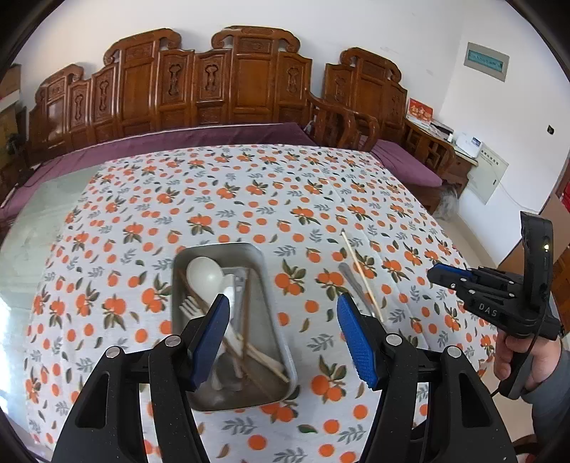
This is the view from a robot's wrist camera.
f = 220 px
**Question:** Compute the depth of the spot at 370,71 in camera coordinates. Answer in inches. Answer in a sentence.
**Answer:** The spot at 370,71 is at a depth of 43in.

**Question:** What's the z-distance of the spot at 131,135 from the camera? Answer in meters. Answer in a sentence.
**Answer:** Relative to the camera, the spot at 131,135 sits at a depth of 0.96m.

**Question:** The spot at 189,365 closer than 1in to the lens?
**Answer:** nope

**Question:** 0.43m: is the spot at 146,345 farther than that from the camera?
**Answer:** nope

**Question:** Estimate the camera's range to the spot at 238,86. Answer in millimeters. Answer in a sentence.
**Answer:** The estimated depth of the spot at 238,86 from the camera is 1012mm.

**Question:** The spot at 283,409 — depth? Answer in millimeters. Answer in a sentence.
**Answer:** The estimated depth of the spot at 283,409 from the camera is 204mm.

